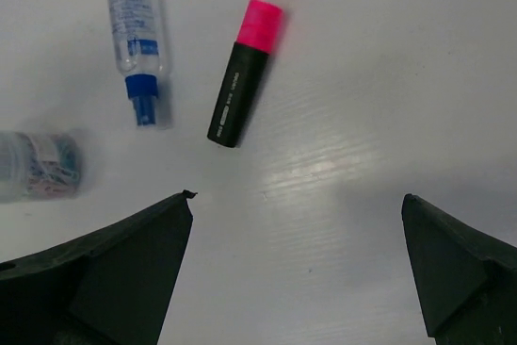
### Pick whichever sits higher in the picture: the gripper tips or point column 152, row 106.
Point column 152, row 106

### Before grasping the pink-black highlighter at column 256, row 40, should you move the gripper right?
No

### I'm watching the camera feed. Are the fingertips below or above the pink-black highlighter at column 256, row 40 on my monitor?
Below

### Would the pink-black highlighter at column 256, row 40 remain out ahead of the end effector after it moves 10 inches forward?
No

